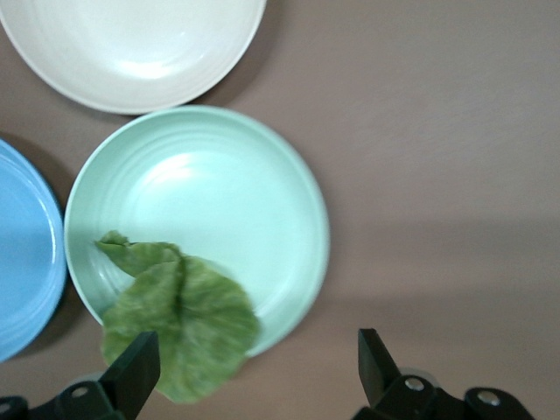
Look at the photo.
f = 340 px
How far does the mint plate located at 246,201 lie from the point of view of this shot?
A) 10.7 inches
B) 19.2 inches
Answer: A
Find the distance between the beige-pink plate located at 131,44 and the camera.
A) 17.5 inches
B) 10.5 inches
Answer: B
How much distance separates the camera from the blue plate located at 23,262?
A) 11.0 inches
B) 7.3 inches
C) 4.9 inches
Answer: A
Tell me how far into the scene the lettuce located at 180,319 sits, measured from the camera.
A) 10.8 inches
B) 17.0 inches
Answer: A
